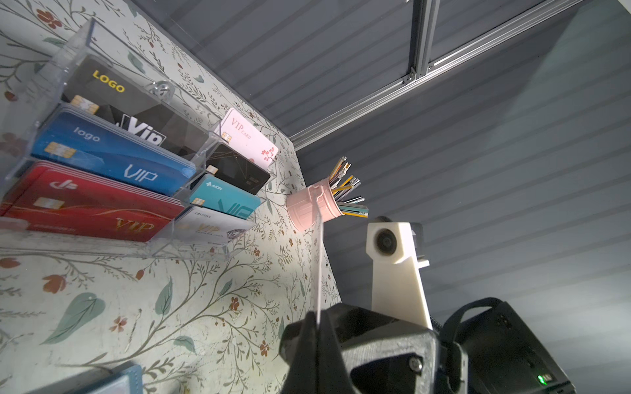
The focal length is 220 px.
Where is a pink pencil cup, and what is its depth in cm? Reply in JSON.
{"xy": [303, 212], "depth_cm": 51.0}
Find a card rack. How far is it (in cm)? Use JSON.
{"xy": [160, 245], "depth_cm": 21.8}
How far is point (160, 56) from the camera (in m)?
0.316
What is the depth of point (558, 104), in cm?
57.1
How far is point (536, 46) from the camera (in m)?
0.605
